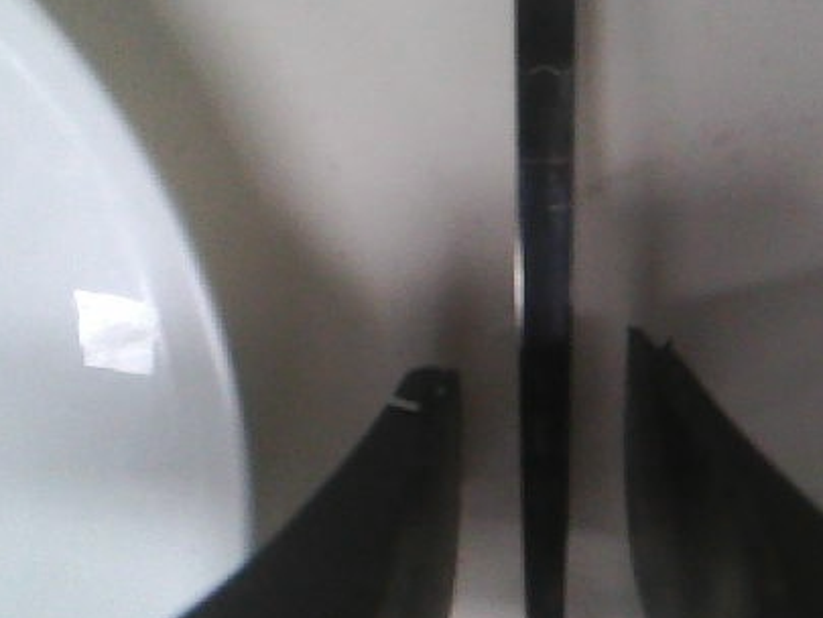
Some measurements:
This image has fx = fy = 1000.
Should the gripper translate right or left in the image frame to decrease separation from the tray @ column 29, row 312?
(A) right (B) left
(B)

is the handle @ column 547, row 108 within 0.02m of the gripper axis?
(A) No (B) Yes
(A)

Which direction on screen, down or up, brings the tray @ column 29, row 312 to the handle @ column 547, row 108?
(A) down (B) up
(B)

